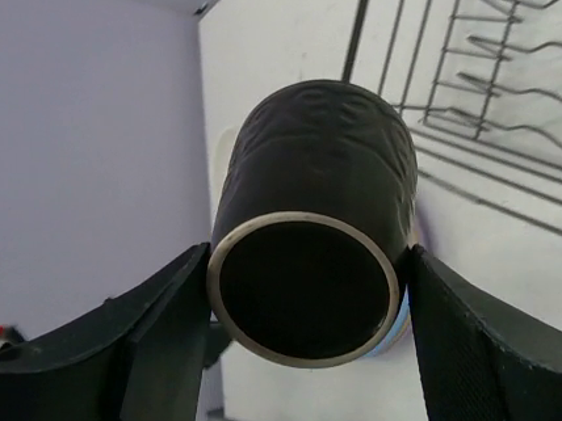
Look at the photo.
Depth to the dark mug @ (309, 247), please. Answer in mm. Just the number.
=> 125
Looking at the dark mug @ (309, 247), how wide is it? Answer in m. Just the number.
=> 0.049
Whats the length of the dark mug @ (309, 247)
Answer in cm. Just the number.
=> 8.2
